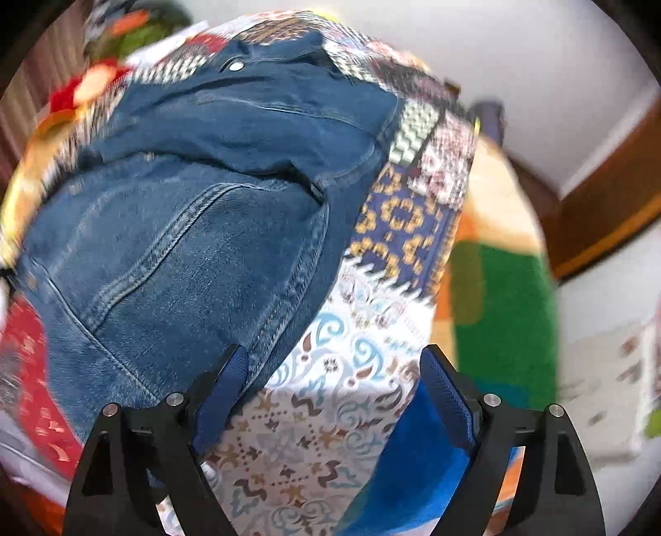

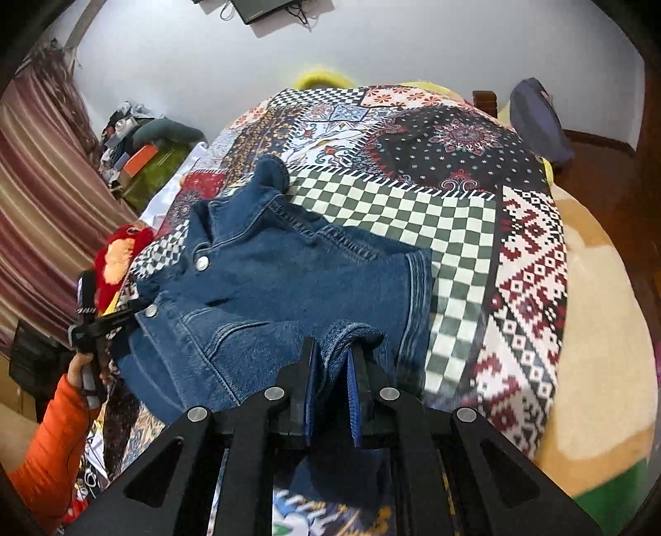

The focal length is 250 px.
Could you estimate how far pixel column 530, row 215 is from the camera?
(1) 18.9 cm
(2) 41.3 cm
(1) 18.9 cm
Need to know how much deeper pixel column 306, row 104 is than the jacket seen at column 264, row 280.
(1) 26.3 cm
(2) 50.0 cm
(1) 26.3 cm
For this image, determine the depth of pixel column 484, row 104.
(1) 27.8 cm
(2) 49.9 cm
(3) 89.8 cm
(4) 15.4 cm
(2) 49.9 cm
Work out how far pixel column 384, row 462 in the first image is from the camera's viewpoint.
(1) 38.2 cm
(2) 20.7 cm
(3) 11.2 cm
(3) 11.2 cm
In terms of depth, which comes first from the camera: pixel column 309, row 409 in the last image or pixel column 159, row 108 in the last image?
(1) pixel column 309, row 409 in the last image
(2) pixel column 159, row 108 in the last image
(1) pixel column 309, row 409 in the last image
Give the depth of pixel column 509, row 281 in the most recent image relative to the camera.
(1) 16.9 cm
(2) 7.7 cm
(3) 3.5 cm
(1) 16.9 cm
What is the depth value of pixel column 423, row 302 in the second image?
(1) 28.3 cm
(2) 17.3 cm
(2) 17.3 cm
